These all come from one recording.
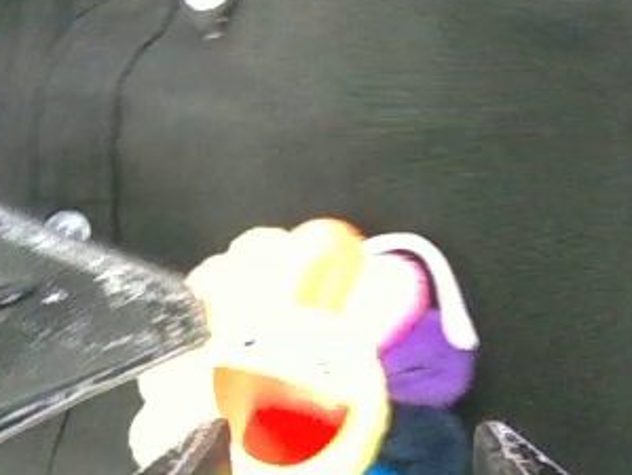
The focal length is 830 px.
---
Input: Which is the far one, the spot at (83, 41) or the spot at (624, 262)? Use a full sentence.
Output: Between the spot at (624, 262) and the spot at (83, 41), the one that lies farther from the camera is the spot at (83, 41).
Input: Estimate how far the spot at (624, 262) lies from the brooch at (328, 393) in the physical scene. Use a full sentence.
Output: The distance separating the brooch at (328, 393) and the spot at (624, 262) is roughly 58 mm.
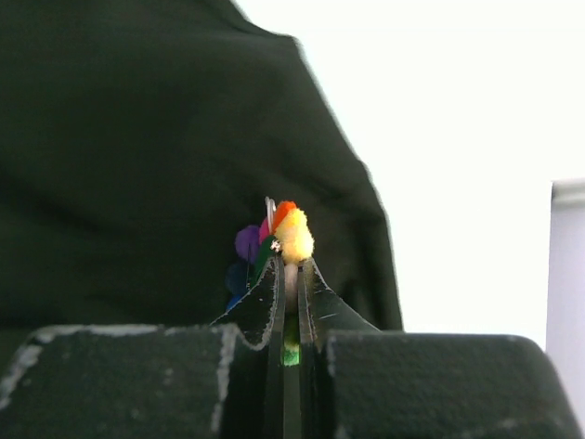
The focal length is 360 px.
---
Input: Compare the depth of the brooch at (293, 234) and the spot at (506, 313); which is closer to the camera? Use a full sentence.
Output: Checking the brooch at (293, 234) against the spot at (506, 313), the one with less depth is the brooch at (293, 234).
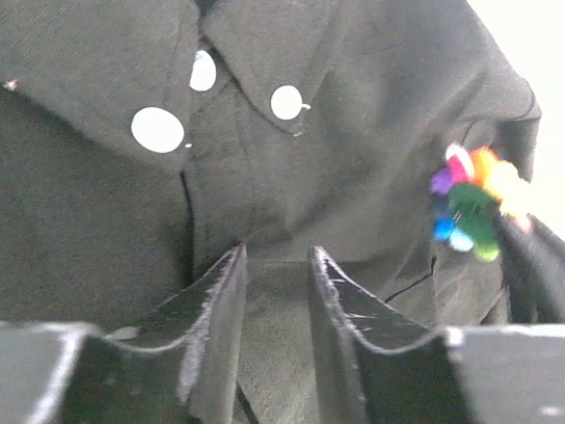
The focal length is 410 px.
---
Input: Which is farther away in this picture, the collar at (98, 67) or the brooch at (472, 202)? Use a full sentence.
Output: Of the collar at (98, 67) and the brooch at (472, 202), the camera is farther from the brooch.
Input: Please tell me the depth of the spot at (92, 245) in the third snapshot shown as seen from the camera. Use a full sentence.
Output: The spot at (92, 245) in the third snapshot shown has a depth from the camera of 111 mm.
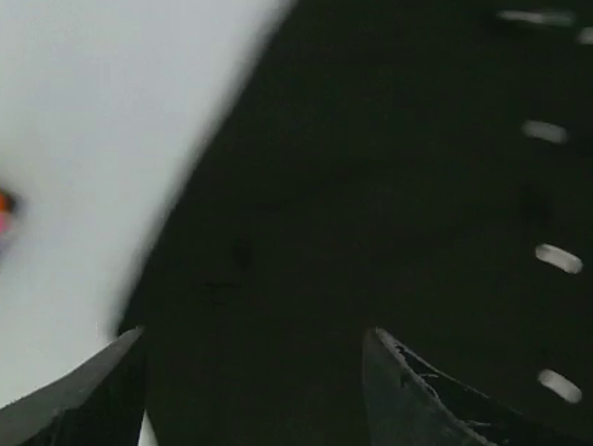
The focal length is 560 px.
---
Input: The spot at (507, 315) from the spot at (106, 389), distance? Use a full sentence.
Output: Measured point to point, the spot at (507, 315) and the spot at (106, 389) are 324 mm apart.
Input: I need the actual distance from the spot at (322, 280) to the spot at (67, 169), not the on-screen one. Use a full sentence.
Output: The vector from the spot at (322, 280) to the spot at (67, 169) has a length of 200 mm.
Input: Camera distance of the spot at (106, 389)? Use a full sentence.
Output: The depth at the spot at (106, 389) is 106 mm.
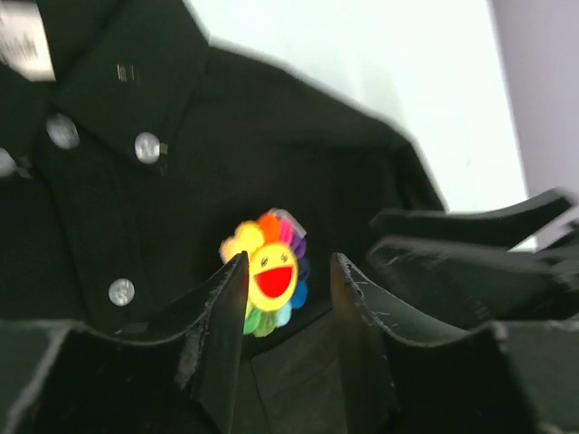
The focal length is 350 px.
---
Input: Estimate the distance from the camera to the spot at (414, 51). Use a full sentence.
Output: The z-distance from the camera to the spot at (414, 51) is 332 mm.
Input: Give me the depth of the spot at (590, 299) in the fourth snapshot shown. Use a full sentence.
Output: The distance from the camera to the spot at (590, 299) in the fourth snapshot shown is 379 mm.
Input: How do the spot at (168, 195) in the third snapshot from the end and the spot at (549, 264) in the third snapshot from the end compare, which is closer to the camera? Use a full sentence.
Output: Of the spot at (168, 195) in the third snapshot from the end and the spot at (549, 264) in the third snapshot from the end, the lower depth value goes to the spot at (168, 195) in the third snapshot from the end.
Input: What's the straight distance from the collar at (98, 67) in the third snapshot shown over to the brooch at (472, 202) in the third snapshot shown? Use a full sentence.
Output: The collar at (98, 67) in the third snapshot shown and the brooch at (472, 202) in the third snapshot shown are 200 mm apart.
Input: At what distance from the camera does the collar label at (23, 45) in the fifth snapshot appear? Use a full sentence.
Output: The camera is separated from the collar label at (23, 45) in the fifth snapshot by 145 mm.
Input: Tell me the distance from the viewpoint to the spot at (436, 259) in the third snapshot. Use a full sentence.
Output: Looking through the camera, the spot at (436, 259) in the third snapshot is about 241 mm away.
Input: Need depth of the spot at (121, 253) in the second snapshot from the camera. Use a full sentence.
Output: The spot at (121, 253) in the second snapshot lies at roughly 141 mm from the camera.
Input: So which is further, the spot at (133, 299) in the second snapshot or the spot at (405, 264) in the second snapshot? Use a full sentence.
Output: When the spot at (133, 299) in the second snapshot and the spot at (405, 264) in the second snapshot are compared by camera distance, the farther is the spot at (405, 264) in the second snapshot.
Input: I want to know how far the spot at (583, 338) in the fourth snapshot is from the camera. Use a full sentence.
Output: From where the picture was taken, the spot at (583, 338) in the fourth snapshot is about 374 mm away.
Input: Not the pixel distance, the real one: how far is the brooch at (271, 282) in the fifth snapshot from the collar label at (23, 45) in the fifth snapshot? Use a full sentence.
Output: The distance of the brooch at (271, 282) in the fifth snapshot from the collar label at (23, 45) in the fifth snapshot is about 158 mm.
